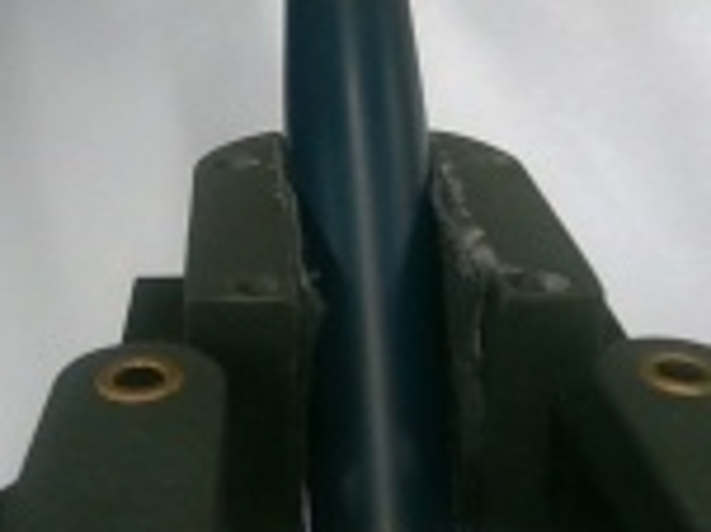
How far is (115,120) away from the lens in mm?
270

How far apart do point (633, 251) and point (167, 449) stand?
0.552 feet

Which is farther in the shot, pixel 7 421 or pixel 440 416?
pixel 7 421

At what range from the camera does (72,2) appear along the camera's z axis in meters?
0.303

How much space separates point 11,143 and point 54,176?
2.1cm

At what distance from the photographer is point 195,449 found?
0.217ft

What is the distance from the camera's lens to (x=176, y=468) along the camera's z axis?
0.211 feet

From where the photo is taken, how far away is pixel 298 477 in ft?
0.271

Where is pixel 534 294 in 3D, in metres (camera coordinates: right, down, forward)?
(0.013, 0.002, 0.079)

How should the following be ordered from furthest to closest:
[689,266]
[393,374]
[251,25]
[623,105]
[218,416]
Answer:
[251,25] → [623,105] → [689,266] → [393,374] → [218,416]

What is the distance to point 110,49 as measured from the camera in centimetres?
28.7

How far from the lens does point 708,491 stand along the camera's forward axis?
0.208 feet

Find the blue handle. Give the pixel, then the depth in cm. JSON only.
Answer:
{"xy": [350, 44], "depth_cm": 10.3}

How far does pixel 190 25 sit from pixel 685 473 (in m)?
0.245

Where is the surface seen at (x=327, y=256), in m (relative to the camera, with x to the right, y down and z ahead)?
(-0.003, -0.001, 0.096)

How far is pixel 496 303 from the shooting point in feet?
0.260

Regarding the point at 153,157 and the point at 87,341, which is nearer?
the point at 87,341

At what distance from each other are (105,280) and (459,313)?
0.545 feet
